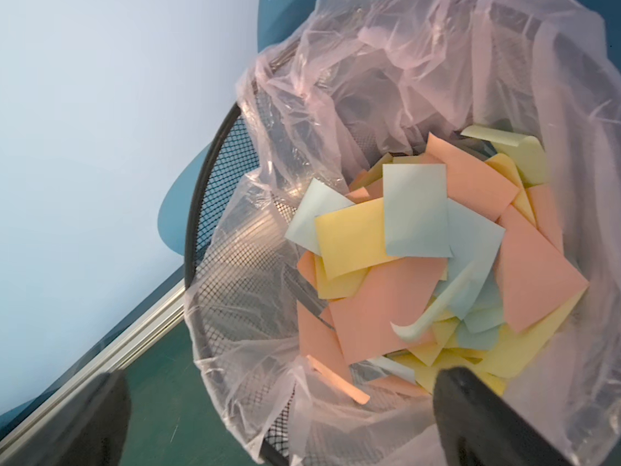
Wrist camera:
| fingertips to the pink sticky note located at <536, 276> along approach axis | 4.9 inches. |
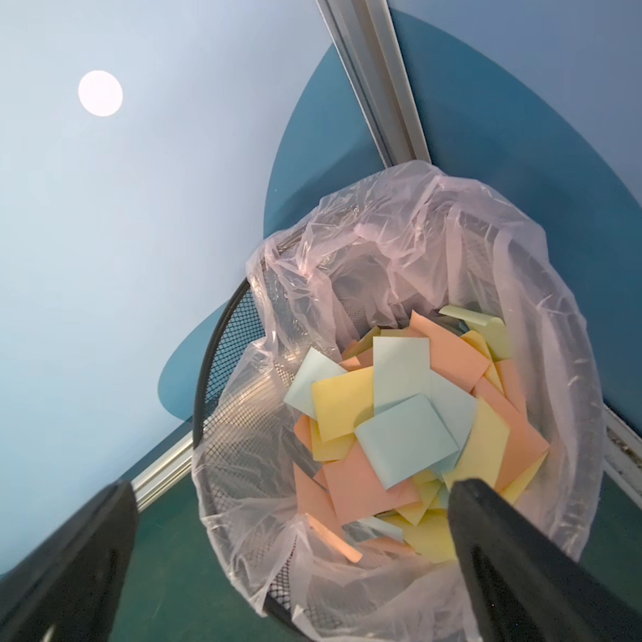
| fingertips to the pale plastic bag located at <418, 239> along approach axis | 6.5 inches. |
